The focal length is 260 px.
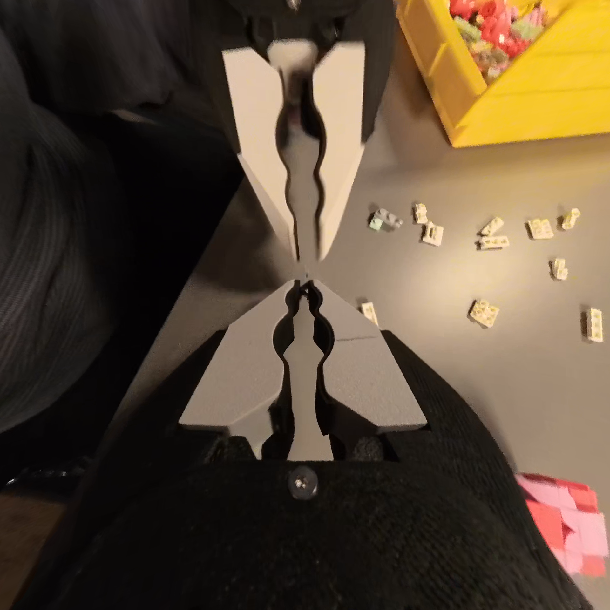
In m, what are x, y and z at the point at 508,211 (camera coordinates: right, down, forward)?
(0.176, -0.082, 0.222)

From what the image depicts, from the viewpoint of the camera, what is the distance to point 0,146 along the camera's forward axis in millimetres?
140

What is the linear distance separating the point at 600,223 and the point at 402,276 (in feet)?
0.638

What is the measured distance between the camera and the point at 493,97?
185 millimetres

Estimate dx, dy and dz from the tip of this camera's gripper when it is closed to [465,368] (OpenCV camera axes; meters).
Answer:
(0.114, 0.058, 0.028)

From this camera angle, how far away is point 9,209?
0.479ft

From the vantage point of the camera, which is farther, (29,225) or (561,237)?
(561,237)

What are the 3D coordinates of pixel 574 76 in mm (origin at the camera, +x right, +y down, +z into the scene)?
(190, -161, 181)

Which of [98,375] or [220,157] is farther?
[220,157]

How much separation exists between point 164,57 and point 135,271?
0.607 feet

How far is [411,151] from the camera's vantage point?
0.764 feet

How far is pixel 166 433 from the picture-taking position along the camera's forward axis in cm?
6.3

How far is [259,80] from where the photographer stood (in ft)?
0.395

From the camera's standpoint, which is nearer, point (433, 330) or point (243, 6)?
point (243, 6)

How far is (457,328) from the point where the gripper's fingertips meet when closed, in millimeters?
122

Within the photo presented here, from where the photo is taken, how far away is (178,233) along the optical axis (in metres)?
0.280

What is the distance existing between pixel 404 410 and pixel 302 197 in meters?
0.185

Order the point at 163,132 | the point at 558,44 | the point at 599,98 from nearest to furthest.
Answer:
the point at 558,44 < the point at 599,98 < the point at 163,132

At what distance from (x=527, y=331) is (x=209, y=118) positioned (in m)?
0.366

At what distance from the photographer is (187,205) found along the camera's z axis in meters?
0.281

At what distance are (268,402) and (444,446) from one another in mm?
44

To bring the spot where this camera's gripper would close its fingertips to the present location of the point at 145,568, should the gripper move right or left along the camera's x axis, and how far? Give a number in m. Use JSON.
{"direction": "left", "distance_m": 0.025}

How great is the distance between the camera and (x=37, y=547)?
2.158ft

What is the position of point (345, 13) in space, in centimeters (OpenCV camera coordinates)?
(1.8, -12.9, 11.3)

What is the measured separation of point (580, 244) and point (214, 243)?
11.97 inches

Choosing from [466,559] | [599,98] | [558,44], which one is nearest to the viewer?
[466,559]

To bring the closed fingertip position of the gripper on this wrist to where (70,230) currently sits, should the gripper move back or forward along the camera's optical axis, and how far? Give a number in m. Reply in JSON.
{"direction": "forward", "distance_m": 0.032}
